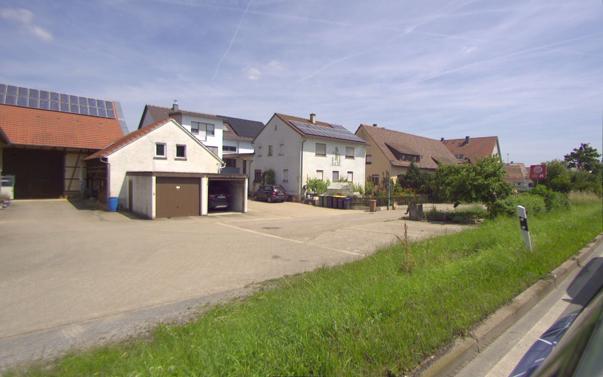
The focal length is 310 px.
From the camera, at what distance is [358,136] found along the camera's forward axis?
126 ft

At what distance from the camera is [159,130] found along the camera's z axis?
22625mm

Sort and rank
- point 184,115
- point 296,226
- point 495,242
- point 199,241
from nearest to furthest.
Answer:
point 495,242, point 199,241, point 296,226, point 184,115

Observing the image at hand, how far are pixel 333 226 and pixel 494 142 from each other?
64.2 m

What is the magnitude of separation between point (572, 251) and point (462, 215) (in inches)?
502

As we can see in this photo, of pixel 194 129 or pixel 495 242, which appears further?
pixel 194 129

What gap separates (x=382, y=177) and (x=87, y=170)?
34.2 metres

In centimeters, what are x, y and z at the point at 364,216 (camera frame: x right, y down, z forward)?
(439, 202, 2051)

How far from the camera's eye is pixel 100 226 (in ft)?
46.9

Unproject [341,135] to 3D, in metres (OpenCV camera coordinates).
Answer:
(5.06, -5.46, 35.92)

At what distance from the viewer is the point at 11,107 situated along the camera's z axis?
2849cm

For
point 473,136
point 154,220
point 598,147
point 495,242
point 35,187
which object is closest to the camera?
point 495,242

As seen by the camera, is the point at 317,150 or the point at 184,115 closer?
the point at 317,150

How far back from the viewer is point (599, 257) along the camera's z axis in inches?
264

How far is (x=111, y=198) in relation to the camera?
20.2 metres

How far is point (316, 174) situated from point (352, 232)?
19.9 m

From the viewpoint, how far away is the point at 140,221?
16294 mm

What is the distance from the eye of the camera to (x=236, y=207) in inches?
852

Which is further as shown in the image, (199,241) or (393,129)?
(393,129)

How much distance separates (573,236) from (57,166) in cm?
3568

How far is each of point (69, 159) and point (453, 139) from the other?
72264mm

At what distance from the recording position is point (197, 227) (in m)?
14.2

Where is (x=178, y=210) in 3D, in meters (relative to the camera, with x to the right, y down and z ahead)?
(-6.84, 1.44, 17.88)
